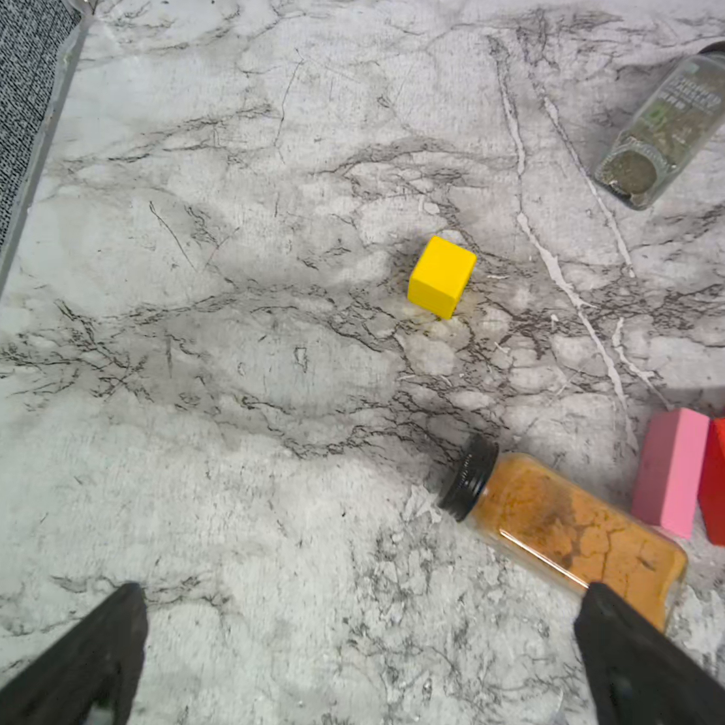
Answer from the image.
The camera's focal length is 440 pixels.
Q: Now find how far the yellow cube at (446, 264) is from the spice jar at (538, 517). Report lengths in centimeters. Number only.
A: 13.2
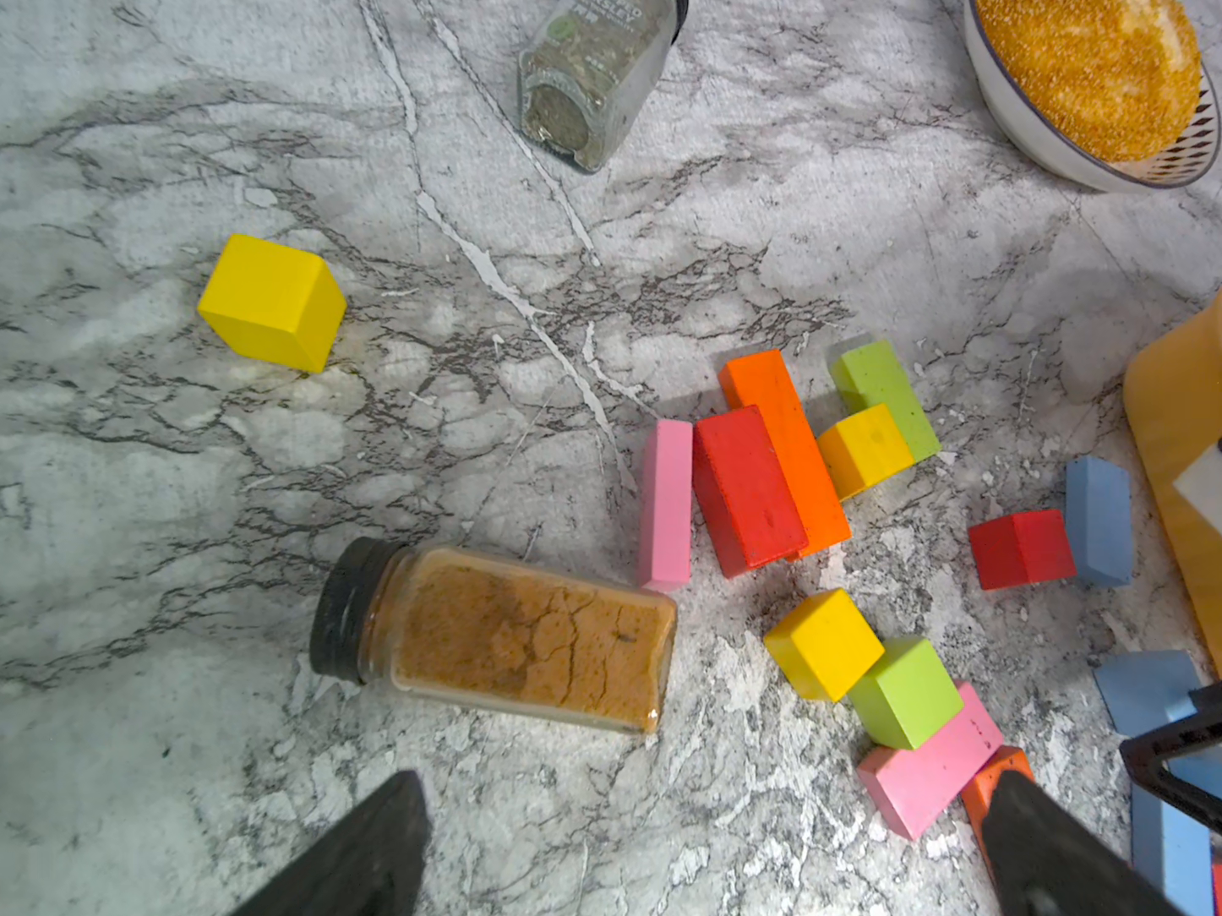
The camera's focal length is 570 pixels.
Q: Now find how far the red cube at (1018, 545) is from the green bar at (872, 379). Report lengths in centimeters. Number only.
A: 9.4
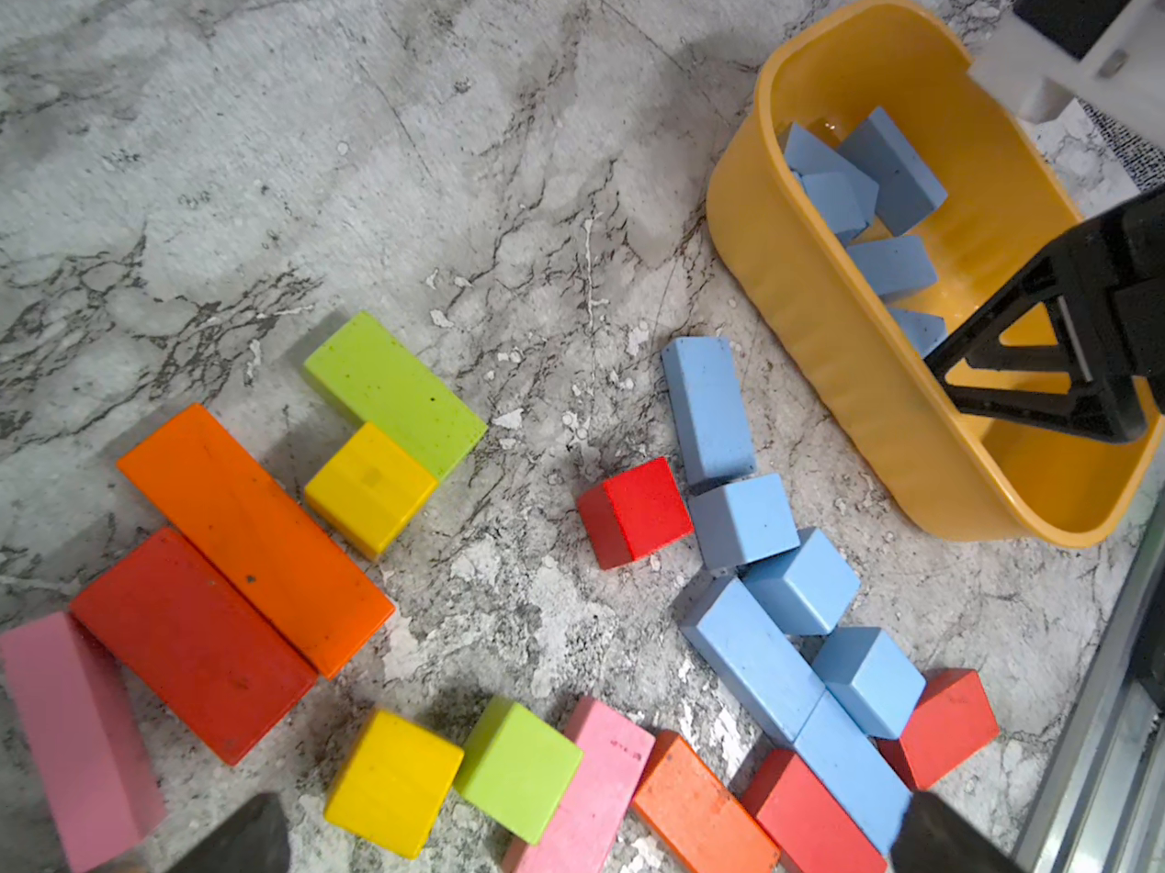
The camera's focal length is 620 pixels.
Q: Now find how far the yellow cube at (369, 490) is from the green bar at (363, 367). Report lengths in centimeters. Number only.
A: 4.5
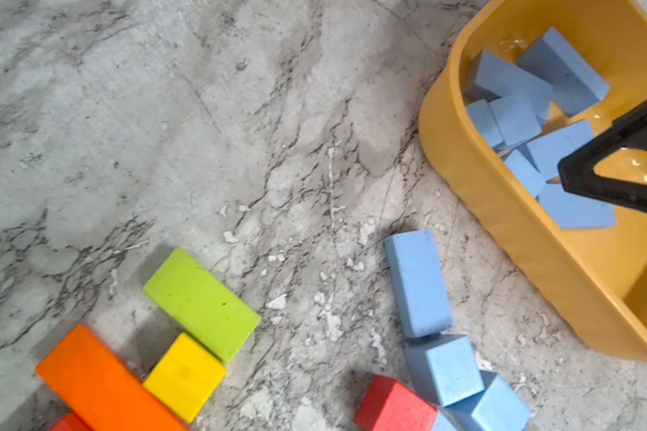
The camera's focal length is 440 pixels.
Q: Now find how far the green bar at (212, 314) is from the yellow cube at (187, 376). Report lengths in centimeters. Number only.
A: 3.3
